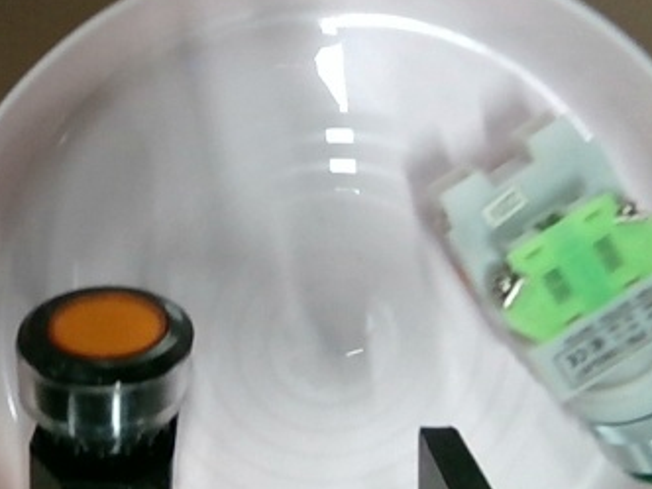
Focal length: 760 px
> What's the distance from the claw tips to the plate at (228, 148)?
6.5cm
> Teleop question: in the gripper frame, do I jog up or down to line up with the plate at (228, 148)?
up
